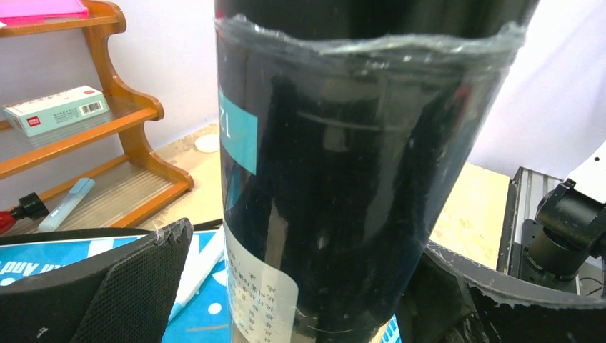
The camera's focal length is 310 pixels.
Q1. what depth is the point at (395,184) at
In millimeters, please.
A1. Roughly 62 mm from the viewpoint.

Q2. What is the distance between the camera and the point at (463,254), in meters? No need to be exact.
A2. Looks like 0.49 m.

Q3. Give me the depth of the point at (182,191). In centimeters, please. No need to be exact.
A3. The point at (182,191) sits about 56 cm away.

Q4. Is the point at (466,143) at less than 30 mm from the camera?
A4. No.

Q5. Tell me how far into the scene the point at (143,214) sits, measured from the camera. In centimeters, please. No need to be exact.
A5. About 50 cm from the camera.

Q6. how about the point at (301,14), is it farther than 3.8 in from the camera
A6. No.

